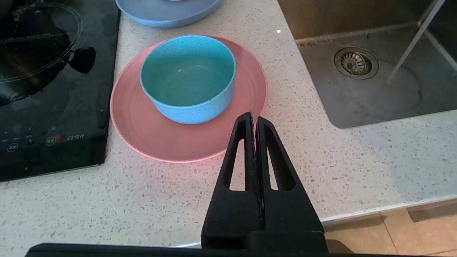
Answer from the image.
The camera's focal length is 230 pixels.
Which edge of the photo, left or right, is the drain nearer to?
(A) right (B) left
Answer: A
If something struck the drain on its right as seen in the photo, would the drain move toward the edge or the middle of the frame?
(A) the edge (B) the middle
Answer: B
